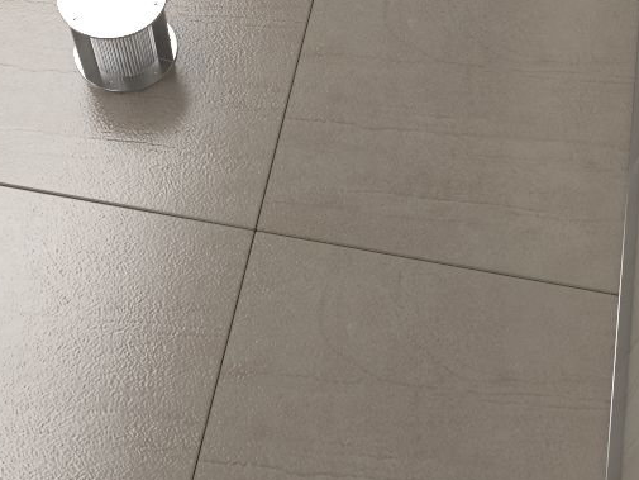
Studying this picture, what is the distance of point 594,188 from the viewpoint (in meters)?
1.54

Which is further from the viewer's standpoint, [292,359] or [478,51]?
[478,51]

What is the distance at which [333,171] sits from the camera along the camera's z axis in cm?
155

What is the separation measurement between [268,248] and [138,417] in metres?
0.28

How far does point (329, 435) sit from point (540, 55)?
65 cm

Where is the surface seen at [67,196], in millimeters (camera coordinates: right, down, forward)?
(-343, -59, 1538)

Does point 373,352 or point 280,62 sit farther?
point 280,62

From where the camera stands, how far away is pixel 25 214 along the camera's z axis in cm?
152

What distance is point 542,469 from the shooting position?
1.37 metres

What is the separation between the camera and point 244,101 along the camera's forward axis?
5.26 feet

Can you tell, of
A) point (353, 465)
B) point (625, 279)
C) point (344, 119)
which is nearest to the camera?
point (353, 465)

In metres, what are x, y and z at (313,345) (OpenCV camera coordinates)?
(-0.01, 0.13, 1.44)

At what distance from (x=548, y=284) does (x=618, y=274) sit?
96mm

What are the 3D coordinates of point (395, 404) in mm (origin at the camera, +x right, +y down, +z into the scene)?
(95, 205, 1406)

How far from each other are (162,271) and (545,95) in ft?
1.98

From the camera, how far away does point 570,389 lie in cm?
142

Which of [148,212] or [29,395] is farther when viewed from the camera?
[148,212]

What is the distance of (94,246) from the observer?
4.92 ft

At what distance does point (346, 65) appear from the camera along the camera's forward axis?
1633 mm

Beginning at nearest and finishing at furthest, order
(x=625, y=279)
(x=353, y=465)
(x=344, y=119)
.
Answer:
(x=353, y=465) → (x=625, y=279) → (x=344, y=119)

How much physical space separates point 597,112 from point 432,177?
0.27m

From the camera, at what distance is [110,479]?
4.47ft

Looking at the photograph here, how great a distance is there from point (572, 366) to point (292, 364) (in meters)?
0.36
